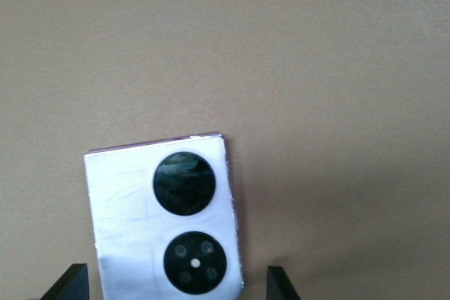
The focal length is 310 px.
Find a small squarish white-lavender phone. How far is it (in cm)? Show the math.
Position in the image: (164, 218)
Opposite edges: (94, 233), (235, 215)
Span in the image = √((235 - 94)² + (233 - 215)²) = 142 px
True span ≈ 7.3 cm
Distance = focal length × true span / span in the image = 310 × 7.3 / 142 = 15.9 cm
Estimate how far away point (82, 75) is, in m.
0.179
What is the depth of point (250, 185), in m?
0.167
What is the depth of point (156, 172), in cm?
15.3
